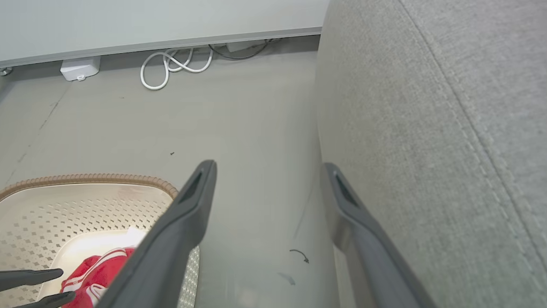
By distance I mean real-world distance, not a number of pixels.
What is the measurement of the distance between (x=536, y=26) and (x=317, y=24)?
0.566 metres

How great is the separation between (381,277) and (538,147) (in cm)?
10.3

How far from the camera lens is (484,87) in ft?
0.434

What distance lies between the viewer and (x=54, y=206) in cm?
36.6

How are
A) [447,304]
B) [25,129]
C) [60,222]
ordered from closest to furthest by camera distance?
[447,304] < [60,222] < [25,129]

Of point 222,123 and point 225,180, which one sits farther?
point 222,123

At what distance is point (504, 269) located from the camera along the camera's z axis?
0.098 meters

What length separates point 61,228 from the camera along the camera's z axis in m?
0.399

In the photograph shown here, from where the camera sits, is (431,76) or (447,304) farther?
(431,76)

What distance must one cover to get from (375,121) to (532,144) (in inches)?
3.52

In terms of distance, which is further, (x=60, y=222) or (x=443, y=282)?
(x=60, y=222)

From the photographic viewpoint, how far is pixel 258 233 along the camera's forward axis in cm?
43.8

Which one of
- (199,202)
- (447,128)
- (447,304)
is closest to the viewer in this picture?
(199,202)

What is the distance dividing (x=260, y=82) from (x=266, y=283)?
1.522 feet

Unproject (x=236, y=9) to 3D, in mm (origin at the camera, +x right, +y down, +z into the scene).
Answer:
(-87, -334, 603)

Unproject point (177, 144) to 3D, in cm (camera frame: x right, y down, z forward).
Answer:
(-20.7, -2.2, 56.0)

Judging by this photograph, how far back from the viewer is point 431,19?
174 mm

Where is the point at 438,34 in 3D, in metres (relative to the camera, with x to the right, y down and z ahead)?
(0.105, -0.076, 0.165)

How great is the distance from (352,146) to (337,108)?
0.061 metres

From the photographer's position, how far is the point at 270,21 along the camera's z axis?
0.632m

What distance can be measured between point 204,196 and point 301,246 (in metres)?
0.368

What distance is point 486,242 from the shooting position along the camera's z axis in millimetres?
106

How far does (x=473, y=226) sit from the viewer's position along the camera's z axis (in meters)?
0.112
